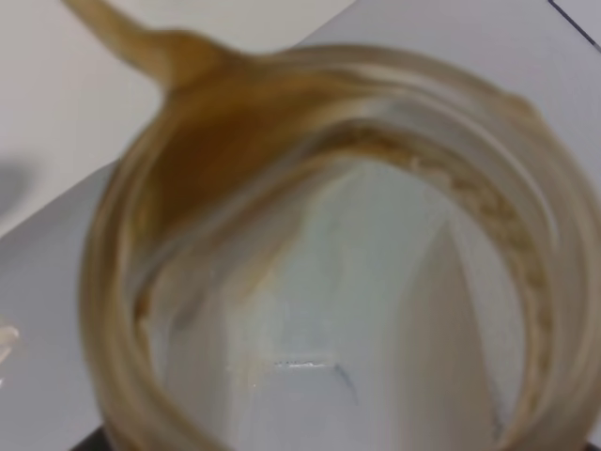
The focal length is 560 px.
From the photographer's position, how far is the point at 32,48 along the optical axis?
0.893 ft

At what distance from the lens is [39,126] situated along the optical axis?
12.25 inches

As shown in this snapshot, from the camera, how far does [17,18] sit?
0.254 m

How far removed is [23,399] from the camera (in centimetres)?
41.7

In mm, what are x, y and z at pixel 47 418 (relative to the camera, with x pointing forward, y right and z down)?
(416, -182, 138)

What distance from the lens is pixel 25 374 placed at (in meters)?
0.421

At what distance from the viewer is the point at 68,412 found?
0.418 m

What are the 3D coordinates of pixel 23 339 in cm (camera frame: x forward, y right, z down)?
(42.7, -20.5, 8.3)

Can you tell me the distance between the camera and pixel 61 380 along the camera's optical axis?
0.425 m

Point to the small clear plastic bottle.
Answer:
(310, 311)

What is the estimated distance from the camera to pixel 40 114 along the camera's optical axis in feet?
1.004
